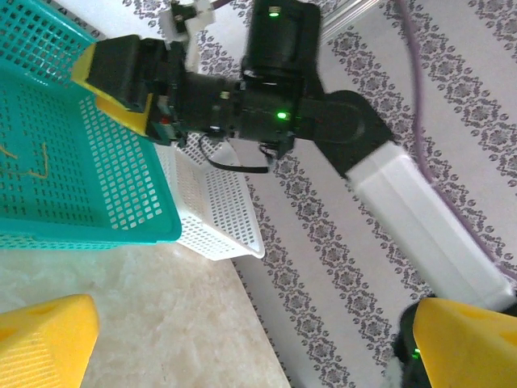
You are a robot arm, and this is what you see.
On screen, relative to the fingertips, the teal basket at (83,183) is higher.
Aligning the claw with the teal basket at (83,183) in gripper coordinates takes 24.9 centimetres to the left and 11.2 centimetres down.
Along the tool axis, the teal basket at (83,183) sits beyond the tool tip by 34.8 centimetres.
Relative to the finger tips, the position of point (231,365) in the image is lower.
